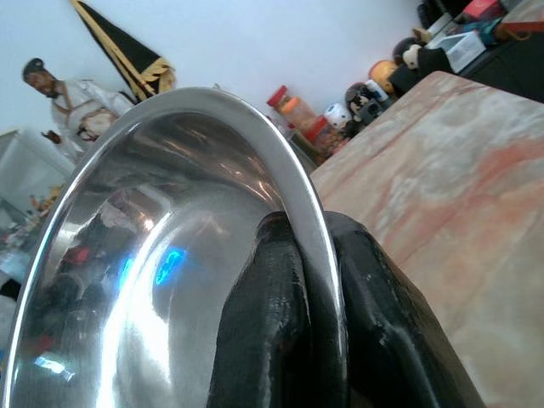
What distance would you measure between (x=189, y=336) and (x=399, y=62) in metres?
1.347

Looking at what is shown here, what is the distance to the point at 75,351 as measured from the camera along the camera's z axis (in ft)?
0.537

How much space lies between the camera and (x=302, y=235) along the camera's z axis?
71mm

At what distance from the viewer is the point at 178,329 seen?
15.1 cm

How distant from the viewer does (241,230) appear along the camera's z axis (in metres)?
0.134

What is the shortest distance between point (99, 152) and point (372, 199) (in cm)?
37.7

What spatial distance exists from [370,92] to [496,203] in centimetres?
107.6

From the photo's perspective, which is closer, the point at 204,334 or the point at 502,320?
the point at 204,334

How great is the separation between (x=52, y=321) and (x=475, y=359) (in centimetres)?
24.4

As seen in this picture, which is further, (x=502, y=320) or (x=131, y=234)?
(x=502, y=320)

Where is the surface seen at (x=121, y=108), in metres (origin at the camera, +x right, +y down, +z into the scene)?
(-0.589, -0.363, 1.330)

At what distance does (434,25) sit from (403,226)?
1.104 metres

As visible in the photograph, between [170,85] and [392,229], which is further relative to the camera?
[170,85]

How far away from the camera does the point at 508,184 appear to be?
298 millimetres

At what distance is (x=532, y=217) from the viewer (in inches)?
10.09

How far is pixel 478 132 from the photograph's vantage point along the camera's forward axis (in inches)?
15.30

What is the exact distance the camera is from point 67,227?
0.545 ft

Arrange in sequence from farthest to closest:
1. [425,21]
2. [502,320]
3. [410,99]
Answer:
[425,21], [410,99], [502,320]

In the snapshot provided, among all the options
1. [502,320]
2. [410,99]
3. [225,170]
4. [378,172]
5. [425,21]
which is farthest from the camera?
[425,21]

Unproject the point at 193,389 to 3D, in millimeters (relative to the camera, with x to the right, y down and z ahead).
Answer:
(-31, 75, 135)

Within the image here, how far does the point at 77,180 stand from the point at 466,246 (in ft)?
0.944

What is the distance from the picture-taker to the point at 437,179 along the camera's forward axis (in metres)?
0.383

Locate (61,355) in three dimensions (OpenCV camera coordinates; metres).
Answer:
(-0.100, 0.073, 0.162)
